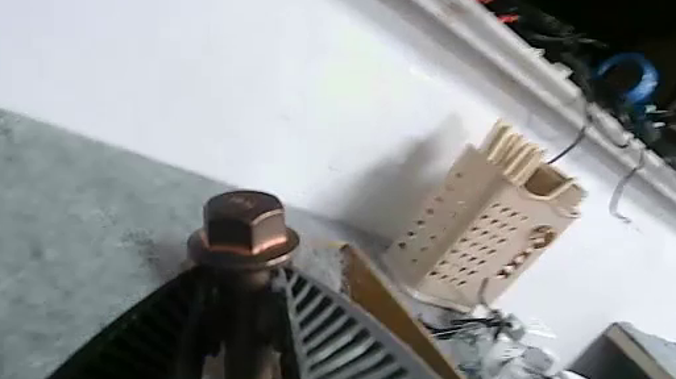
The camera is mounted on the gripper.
Input: how long is the thing, the beige slotted holder seen at (500, 208)
a) 9.3cm
b) 20.0cm
Output: b
